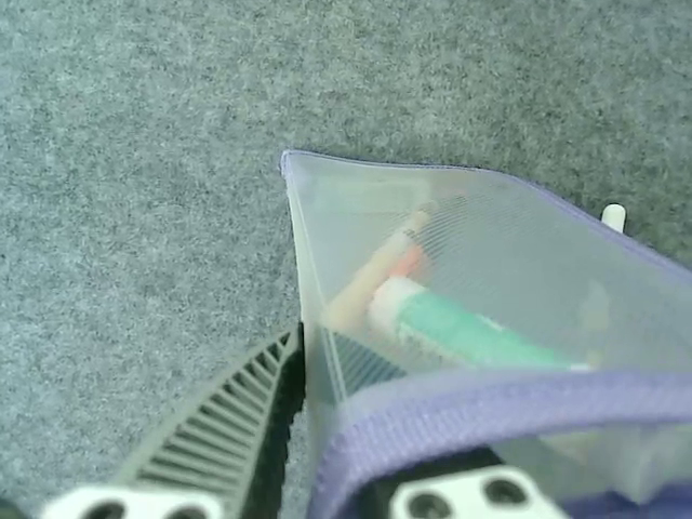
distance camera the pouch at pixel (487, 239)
Close to 26.0 cm.
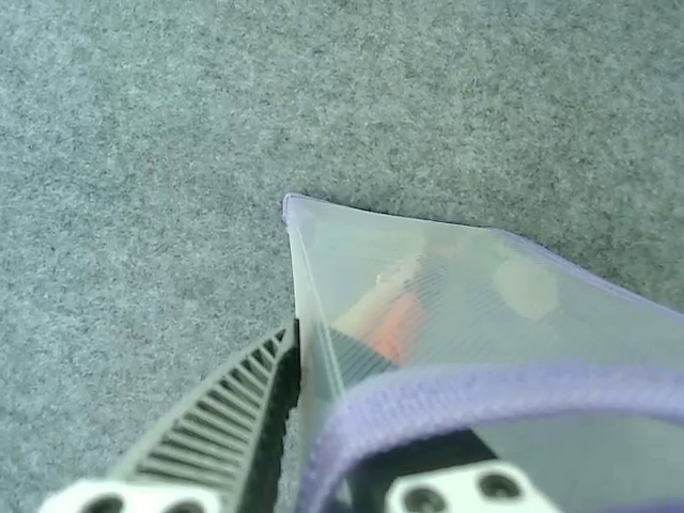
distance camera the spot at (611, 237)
Close to 28.5 cm.
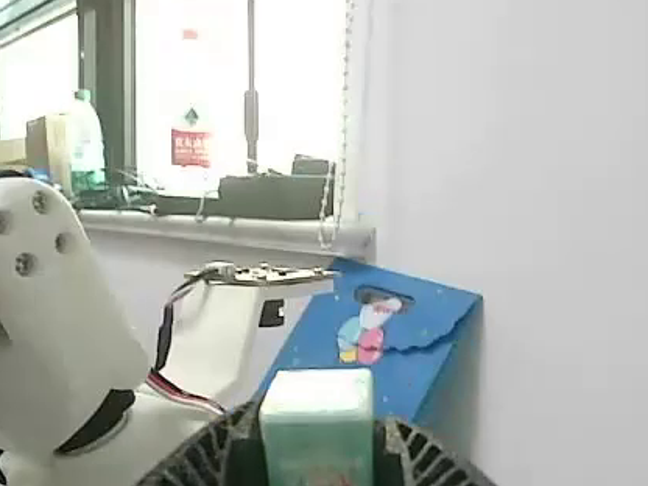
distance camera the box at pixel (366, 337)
Close to 64.5 cm.
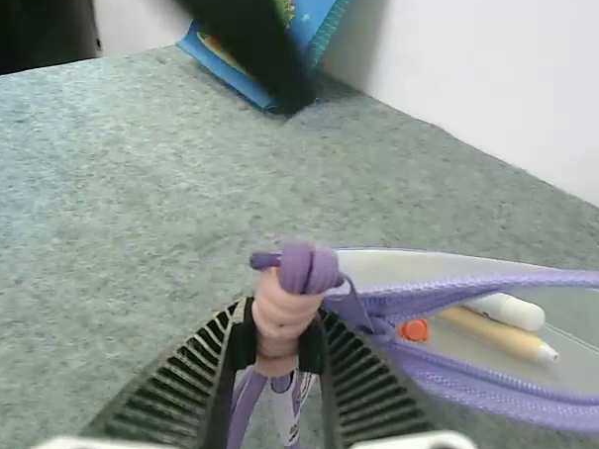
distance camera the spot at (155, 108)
Close to 49.4 cm.
